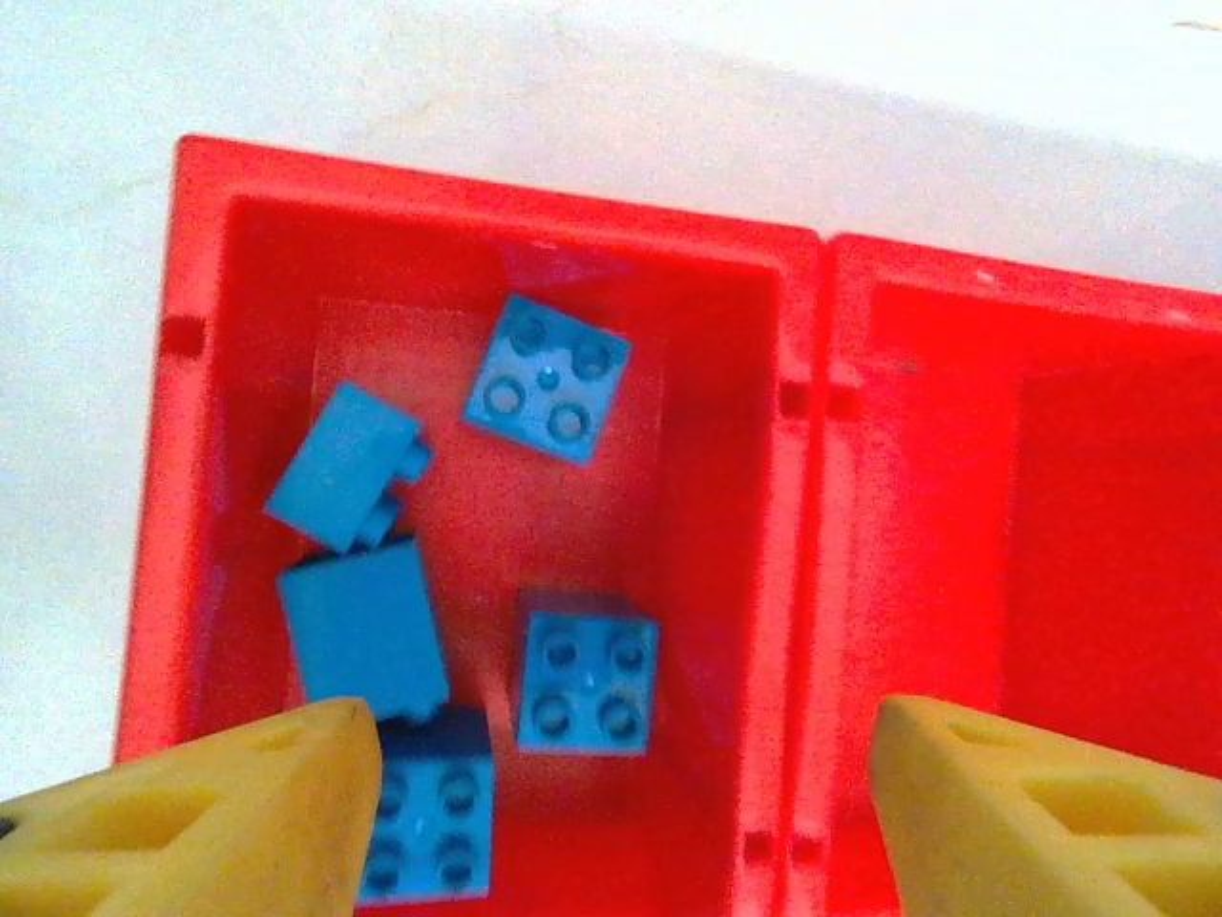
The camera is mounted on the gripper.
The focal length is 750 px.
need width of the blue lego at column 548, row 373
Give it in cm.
The blue lego at column 548, row 373 measures 3.1 centimetres across.

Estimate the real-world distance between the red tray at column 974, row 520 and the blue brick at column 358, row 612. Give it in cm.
Going straight from the red tray at column 974, row 520 to the blue brick at column 358, row 612 covers 18.9 centimetres.

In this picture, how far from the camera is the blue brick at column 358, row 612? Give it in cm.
The depth of the blue brick at column 358, row 612 is 17.3 centimetres.

